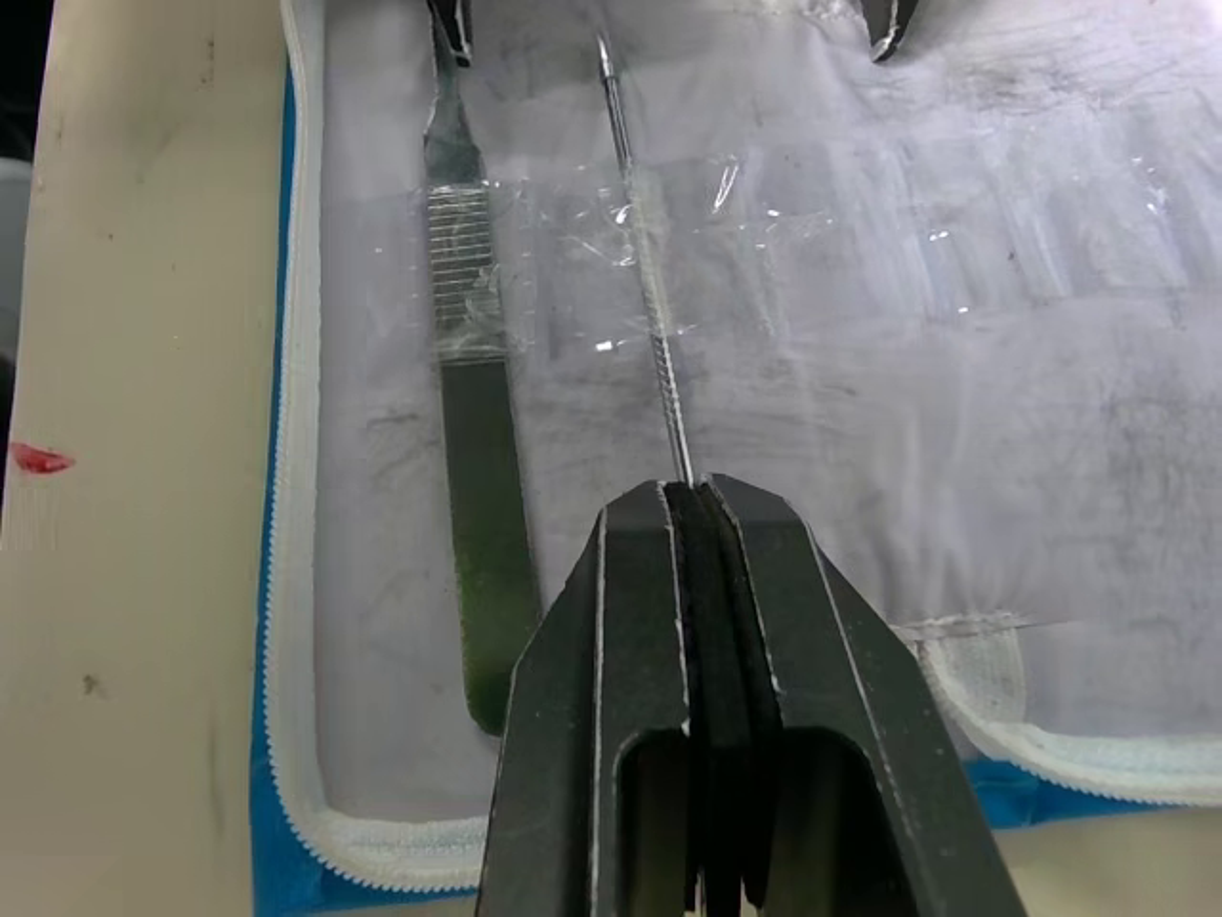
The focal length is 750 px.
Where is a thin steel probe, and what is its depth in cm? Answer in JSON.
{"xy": [657, 325], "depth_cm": 11.9}
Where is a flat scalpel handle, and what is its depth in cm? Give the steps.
Pixel: (466, 423)
Opposite edges: (439, 379), (506, 373)
Size in the image = √((506 - 439)² + (379 - 373)²) = 67 px
Physical size ≈ 1.1 cm
Depth = focal length · physical size / size in the image = 750 · 1.1 / 67 = 12.3 cm
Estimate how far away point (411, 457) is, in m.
0.12
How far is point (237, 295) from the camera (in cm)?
12.9
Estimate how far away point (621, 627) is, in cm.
6.3
